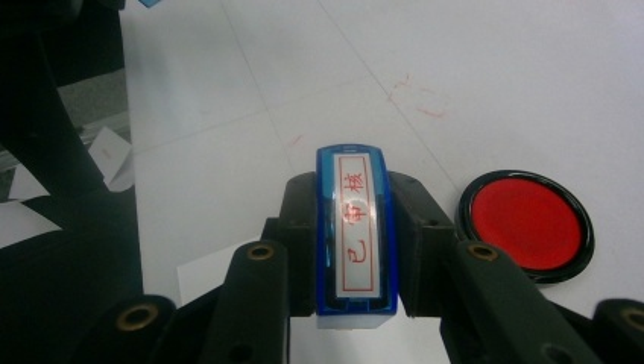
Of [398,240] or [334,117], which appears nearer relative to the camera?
[398,240]

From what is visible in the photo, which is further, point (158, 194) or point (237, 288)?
point (158, 194)

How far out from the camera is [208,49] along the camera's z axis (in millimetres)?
310

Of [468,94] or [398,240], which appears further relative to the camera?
[468,94]

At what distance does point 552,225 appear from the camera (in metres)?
0.18

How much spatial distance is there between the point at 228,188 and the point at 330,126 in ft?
0.28

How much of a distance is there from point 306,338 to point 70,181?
384mm

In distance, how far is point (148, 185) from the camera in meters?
0.23

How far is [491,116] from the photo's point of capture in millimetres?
241

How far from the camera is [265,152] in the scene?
0.24 meters

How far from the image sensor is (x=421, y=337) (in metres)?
0.17

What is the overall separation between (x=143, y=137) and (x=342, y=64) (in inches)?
6.80

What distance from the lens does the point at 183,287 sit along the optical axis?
19.1cm

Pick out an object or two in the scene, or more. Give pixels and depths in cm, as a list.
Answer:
- blue stamp (357, 228): 8.1 cm

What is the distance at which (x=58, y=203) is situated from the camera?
30.4 cm

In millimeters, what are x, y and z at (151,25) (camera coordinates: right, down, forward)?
(-176, -162, 339)

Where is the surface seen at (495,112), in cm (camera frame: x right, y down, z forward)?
(12.9, -5.1, 24.2)

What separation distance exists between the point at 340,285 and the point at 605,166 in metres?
0.23
